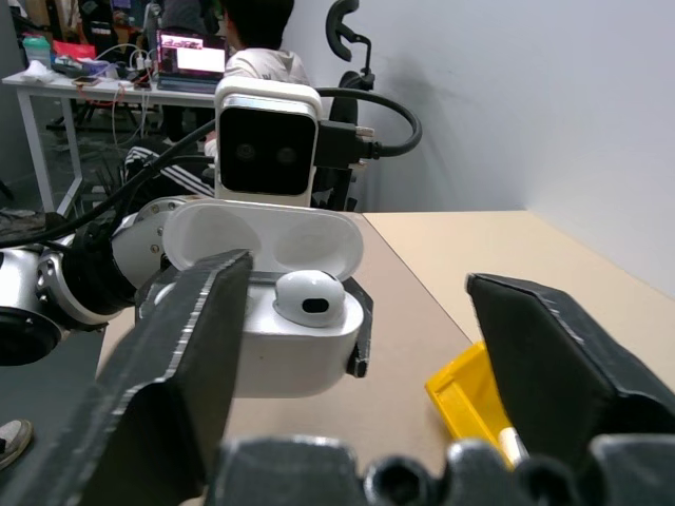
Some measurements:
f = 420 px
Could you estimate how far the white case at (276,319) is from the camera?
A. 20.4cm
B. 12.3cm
B
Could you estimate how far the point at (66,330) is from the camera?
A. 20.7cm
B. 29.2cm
B
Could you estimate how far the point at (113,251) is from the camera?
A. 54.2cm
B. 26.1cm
B
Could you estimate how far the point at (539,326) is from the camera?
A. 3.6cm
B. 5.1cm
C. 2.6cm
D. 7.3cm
D
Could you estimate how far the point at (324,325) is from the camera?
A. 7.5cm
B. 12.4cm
B
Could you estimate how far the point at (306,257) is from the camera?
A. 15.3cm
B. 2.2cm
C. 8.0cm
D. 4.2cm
A
